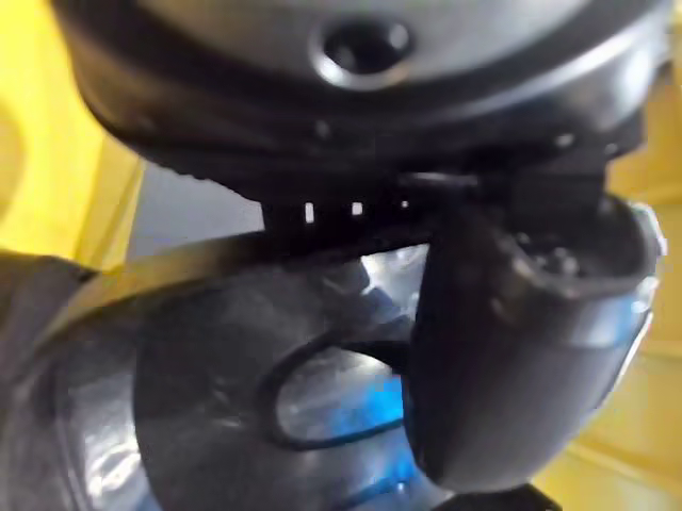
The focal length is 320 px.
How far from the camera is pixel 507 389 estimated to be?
0.05 meters

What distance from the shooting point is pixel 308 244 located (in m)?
0.08

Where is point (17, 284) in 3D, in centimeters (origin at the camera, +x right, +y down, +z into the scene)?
(-11.7, 0.4, 10.9)

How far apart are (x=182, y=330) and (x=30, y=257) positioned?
0.09 meters

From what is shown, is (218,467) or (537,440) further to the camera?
(218,467)

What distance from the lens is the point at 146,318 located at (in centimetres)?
7.2

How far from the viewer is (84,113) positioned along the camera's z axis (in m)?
0.32

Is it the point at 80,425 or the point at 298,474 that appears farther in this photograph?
the point at 298,474

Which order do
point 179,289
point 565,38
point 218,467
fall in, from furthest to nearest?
point 218,467 → point 179,289 → point 565,38

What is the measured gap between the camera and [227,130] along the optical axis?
48mm

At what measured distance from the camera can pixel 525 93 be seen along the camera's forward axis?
0.04 meters

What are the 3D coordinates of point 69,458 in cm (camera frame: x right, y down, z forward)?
(-6.5, 4.2, 7.1)

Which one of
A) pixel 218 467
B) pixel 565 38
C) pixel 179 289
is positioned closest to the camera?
pixel 565 38

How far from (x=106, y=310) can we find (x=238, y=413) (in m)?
0.07

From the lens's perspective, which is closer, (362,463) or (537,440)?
(537,440)

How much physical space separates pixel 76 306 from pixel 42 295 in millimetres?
66

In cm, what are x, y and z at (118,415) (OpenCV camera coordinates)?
(-6.1, 3.7, 8.3)

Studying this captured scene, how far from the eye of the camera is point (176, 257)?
6.6 cm

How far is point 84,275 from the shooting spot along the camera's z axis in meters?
0.12

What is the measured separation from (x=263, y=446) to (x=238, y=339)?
40 mm

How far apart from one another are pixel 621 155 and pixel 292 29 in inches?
1.88

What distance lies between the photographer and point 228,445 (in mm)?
108

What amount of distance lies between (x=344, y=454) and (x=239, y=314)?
2.42 inches
